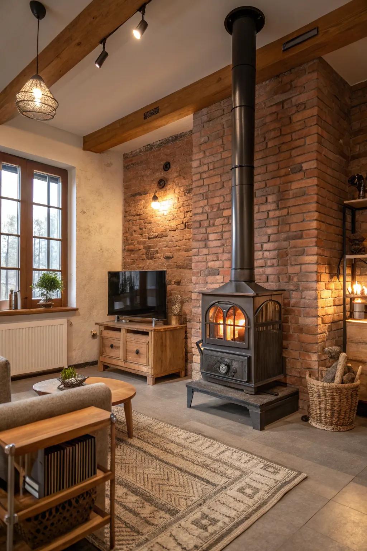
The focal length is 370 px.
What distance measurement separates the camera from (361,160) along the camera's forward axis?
3.50 meters

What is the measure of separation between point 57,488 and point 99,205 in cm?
433

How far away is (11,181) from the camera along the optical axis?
456cm

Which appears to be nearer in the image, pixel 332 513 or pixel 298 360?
pixel 332 513

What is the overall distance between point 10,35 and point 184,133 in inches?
89.0

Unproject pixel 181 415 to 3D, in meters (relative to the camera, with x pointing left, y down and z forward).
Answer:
(0.01, 1.17, 3.10)

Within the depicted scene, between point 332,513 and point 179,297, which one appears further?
point 179,297

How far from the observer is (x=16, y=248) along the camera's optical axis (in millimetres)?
4555

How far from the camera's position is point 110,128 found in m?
4.68

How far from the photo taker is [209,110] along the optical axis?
391 cm

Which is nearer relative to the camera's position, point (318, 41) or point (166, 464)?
point (166, 464)

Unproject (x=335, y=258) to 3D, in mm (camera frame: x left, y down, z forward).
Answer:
(-1369, -154, 3348)

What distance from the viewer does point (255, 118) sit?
3.35 m

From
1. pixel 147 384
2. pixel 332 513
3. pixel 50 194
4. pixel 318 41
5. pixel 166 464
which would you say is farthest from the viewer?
pixel 50 194

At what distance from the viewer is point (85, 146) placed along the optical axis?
198 inches

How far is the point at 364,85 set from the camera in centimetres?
351

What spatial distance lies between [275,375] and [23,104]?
9.37 ft

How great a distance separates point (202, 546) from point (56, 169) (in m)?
4.63

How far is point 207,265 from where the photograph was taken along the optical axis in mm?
3934

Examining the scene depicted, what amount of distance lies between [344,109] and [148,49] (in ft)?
6.17

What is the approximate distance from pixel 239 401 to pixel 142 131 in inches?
130

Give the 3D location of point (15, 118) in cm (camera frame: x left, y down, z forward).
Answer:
(197, -184, 435)

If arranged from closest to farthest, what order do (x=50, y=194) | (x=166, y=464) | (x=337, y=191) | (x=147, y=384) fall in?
1. (x=166, y=464)
2. (x=337, y=191)
3. (x=147, y=384)
4. (x=50, y=194)
